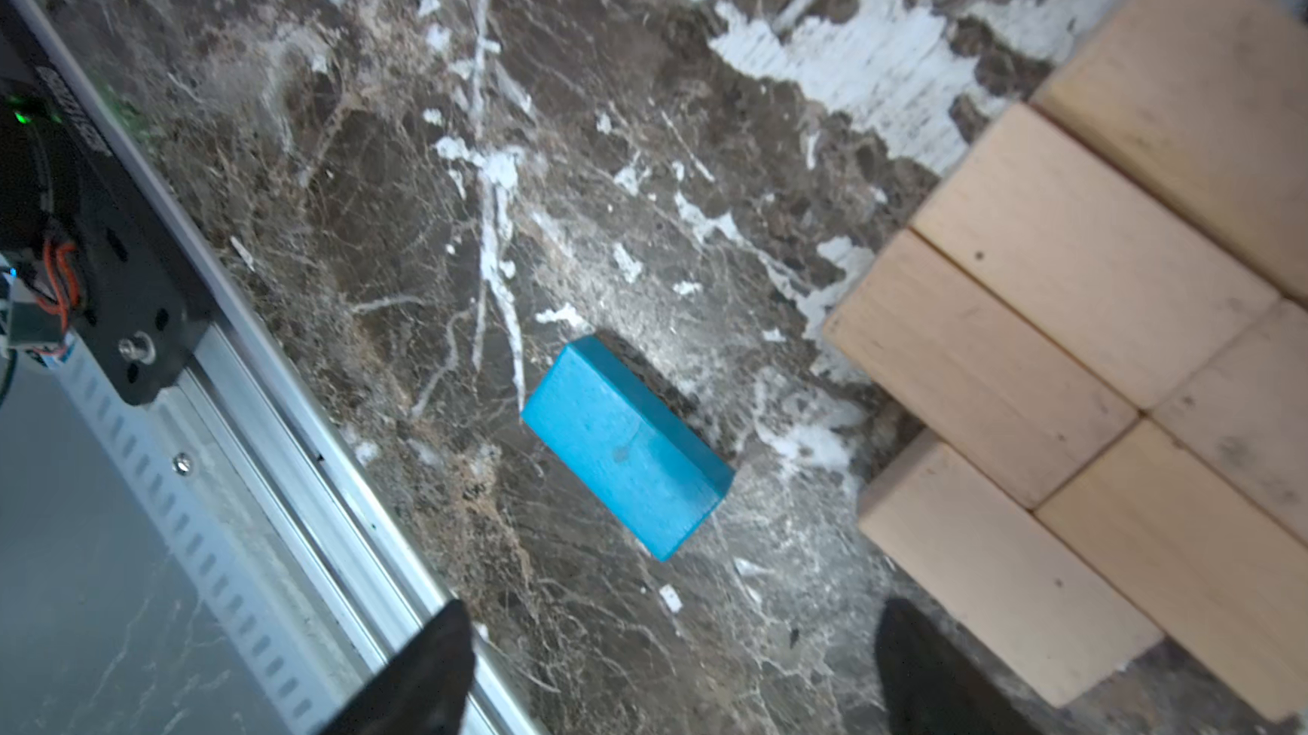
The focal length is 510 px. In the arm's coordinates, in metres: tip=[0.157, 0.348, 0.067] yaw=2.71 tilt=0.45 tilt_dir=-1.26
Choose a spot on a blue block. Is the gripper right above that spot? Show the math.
Blue block: at (626, 447)
Spot straight below the gripper: (738, 496)
Offset right in the image ≈ -0.029 m
Offset up in the image ≈ 0.016 m
Image right, in the arm's axes = (cos(yaw), sin(yaw)) = (cos(2.71), sin(2.71)) = (-0.908, 0.418)
Image up, in the arm's axes = (-sin(yaw), cos(yaw)) = (-0.418, -0.908)
Move = offset right × image right + offset up × image up = -0.029 × (-0.908, 0.418) + 0.016 × (-0.418, -0.908) = (0.020, -0.027) m
Goal = tip + move = (0.157, 0.348) + (0.020, -0.027) = (0.177, 0.321) m
Distance to move = √(0.020² + (-0.027)²) = 0.034 m
Lined up (within 0.02 m)? 0.034 ≥ 0.02, so no
